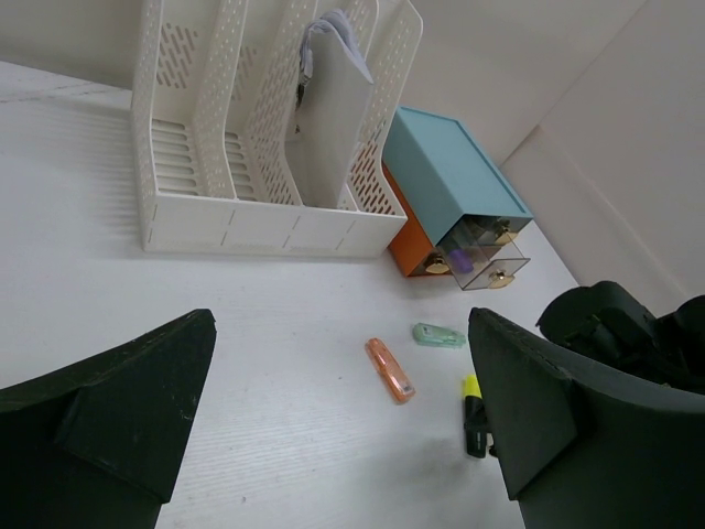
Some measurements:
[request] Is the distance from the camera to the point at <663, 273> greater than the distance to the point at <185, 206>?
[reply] yes
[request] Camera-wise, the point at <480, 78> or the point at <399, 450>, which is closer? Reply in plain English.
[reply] Going with the point at <399, 450>.
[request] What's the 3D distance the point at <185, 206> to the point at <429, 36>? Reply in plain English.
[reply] I'd say 21.0 inches.
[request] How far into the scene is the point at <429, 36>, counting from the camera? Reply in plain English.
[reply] Depth: 28.8 inches.
